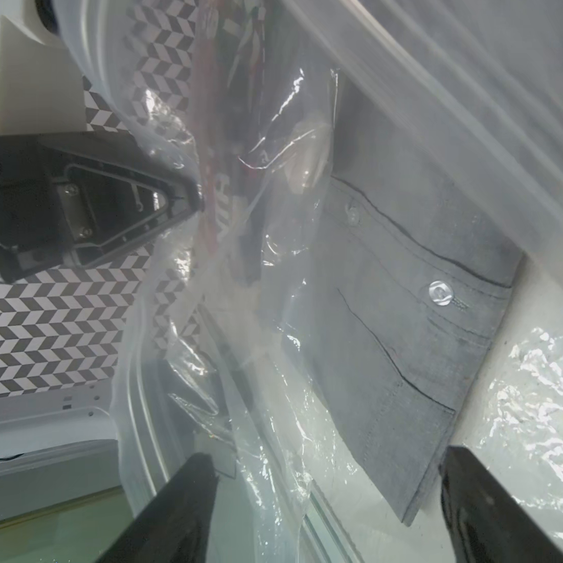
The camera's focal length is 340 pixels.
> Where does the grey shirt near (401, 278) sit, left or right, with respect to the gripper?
right
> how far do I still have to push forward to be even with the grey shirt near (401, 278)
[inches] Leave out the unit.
4.3
